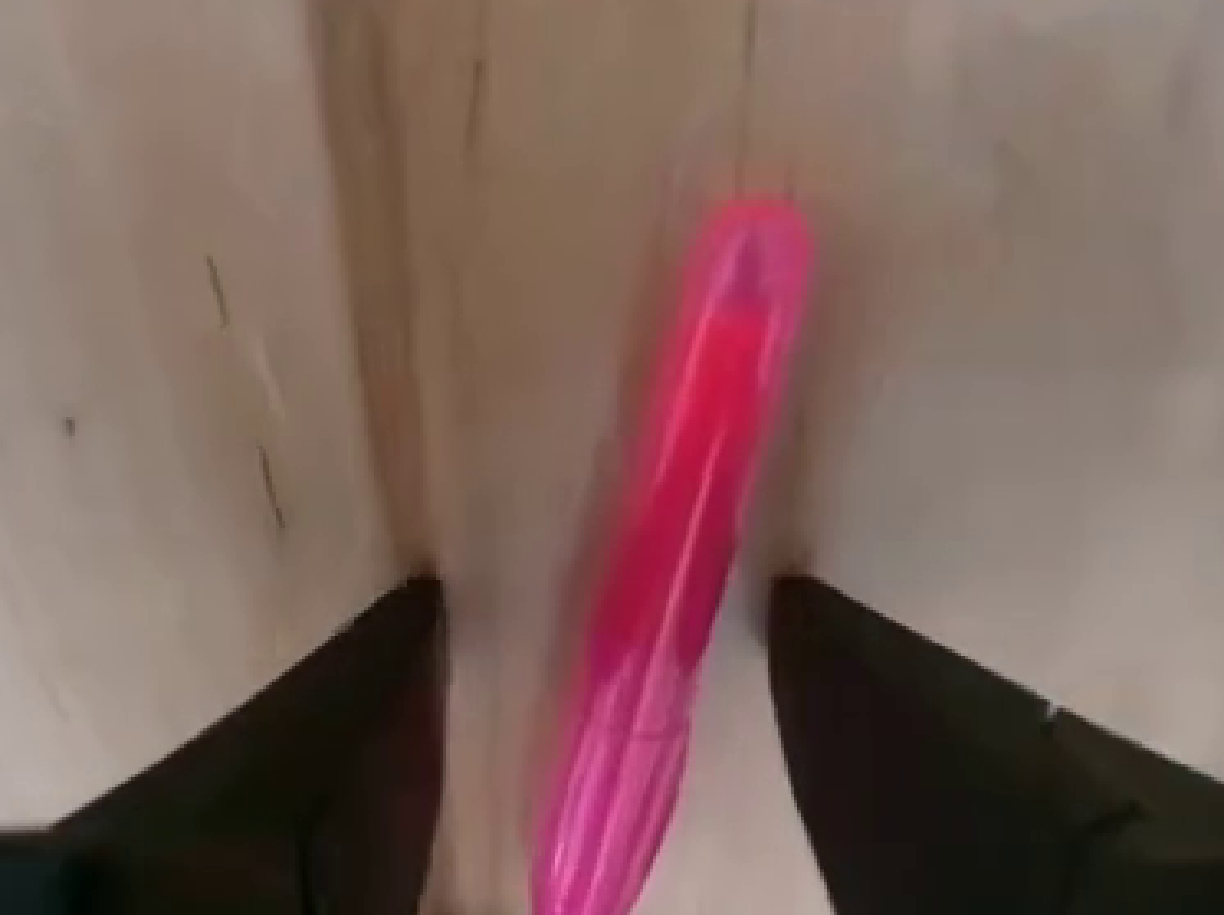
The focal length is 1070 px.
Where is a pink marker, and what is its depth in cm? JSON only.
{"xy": [674, 549], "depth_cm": 9.4}
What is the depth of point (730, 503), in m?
0.092
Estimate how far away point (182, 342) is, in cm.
8.6
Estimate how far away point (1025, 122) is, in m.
0.077
